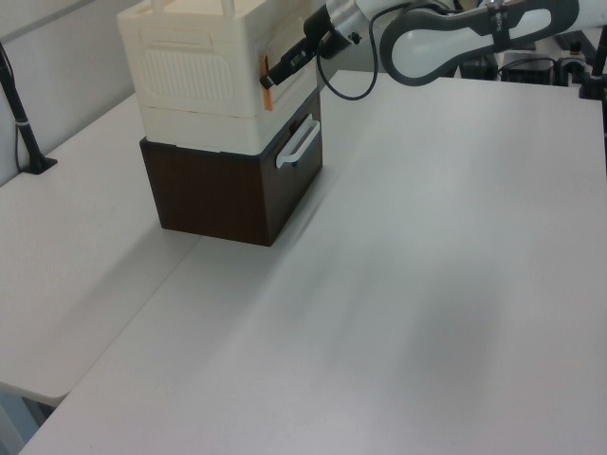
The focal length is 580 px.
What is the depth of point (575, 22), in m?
0.767
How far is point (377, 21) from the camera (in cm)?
88.5
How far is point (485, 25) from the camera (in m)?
0.770
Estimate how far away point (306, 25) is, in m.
0.936
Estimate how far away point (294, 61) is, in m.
0.939
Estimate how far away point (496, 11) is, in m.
0.761
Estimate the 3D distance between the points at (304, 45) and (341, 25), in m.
0.077
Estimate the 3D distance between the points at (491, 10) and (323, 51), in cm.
27.8
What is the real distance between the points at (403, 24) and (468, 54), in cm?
9.8
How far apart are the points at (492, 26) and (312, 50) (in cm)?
29.3
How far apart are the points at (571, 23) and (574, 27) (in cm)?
2.0
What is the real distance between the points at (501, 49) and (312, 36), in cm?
29.8
